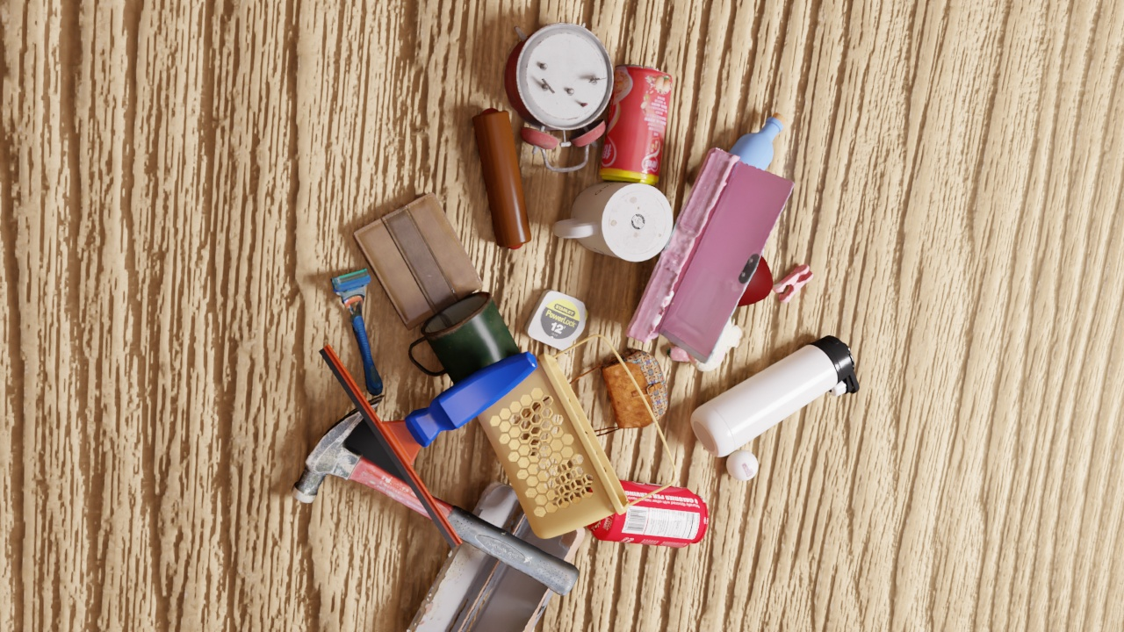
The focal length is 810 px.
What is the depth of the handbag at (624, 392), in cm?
96.8
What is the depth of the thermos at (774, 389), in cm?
104.2
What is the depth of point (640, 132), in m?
0.873
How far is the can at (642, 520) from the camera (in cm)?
99.6
